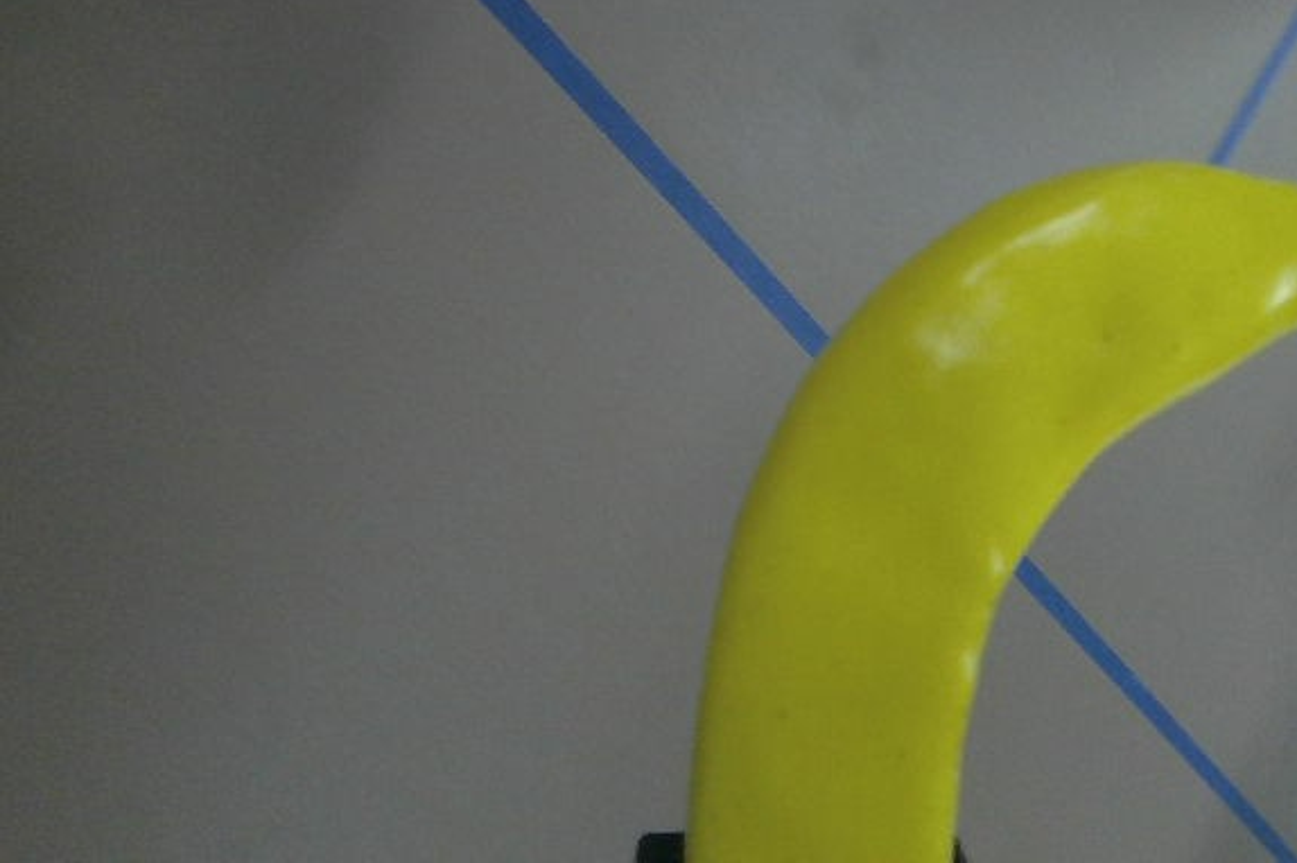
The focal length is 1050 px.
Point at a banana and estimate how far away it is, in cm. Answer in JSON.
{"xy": [1112, 288], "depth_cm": 13.6}
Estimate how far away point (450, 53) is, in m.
0.29
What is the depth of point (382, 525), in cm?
28.9
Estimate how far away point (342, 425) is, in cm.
28.1
